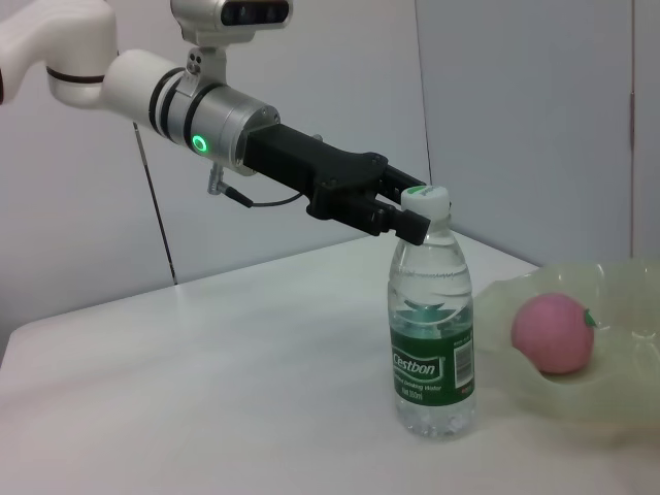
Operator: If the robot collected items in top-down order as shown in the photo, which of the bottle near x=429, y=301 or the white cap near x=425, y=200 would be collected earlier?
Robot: The white cap.
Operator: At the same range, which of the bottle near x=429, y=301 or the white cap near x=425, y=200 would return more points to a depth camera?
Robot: The bottle.
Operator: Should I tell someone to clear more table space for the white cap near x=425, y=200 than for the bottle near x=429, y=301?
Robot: No.
